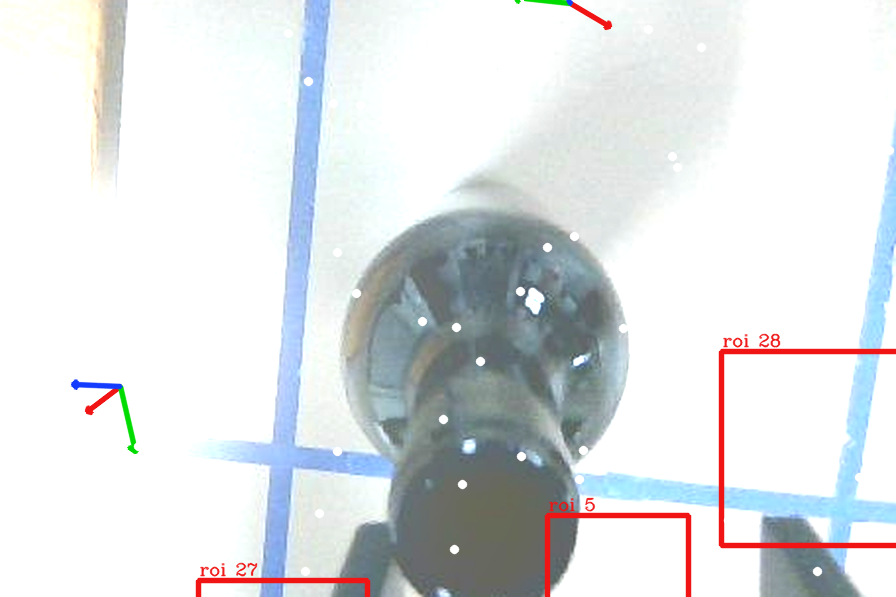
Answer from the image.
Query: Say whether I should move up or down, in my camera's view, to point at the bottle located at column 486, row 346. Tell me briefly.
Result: Shift up, then it points at the bottle located at column 486, row 346.
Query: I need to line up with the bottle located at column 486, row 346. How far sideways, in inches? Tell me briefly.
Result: About 0.7 inches to the left.
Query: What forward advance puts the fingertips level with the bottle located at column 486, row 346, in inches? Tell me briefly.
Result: Approximately 1.3 inches.
